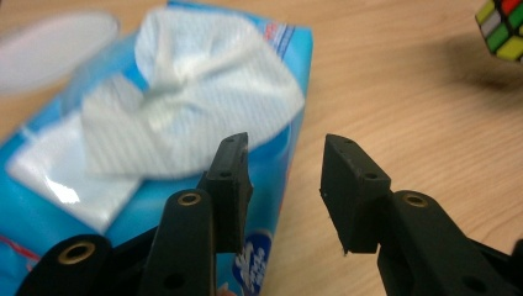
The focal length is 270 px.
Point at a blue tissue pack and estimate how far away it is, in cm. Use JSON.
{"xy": [37, 225], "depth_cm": 11.7}
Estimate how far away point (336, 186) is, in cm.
9.0
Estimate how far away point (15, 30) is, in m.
0.29
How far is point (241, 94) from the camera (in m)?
0.14
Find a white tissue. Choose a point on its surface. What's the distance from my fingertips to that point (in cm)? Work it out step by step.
Where the fingertips would meet: at (284, 166), depth ≈ 11.4 cm
White tissue: at (223, 93), depth ≈ 14.2 cm
Forward = object depth - fingertip depth = 14.2 - 11.4 = 2.8 cm
Right of the fingertips ≈ -3.0 cm
Down from the fingertips ≈ -3.7 cm
Distance = sqrt(forward^2 + right^2 + down^2) = sqrt(2.8^2 + (-3.0)^2 + (-3.7)^2) = 5.5 cm
